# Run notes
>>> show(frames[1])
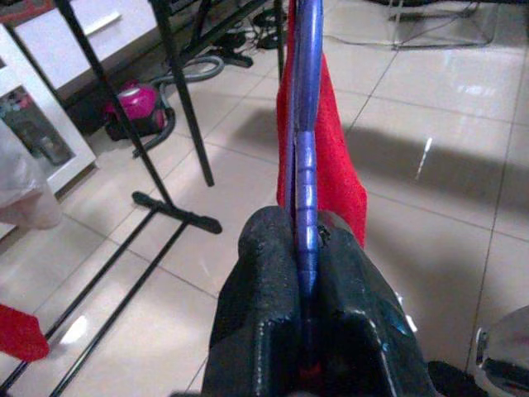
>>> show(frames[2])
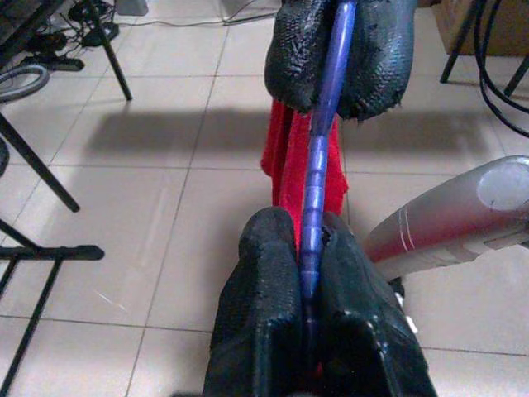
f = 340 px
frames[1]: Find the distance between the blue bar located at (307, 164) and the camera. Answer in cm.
8 cm.
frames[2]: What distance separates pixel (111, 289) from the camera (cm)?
89 cm.
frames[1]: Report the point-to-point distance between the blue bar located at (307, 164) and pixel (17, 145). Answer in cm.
62 cm.
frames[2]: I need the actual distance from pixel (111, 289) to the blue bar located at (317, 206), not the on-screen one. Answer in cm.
95 cm.
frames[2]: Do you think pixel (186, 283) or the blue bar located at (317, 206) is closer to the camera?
The blue bar located at (317, 206).
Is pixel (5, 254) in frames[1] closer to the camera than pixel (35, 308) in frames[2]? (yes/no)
No.
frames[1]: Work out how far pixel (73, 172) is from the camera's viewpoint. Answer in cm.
114 cm.
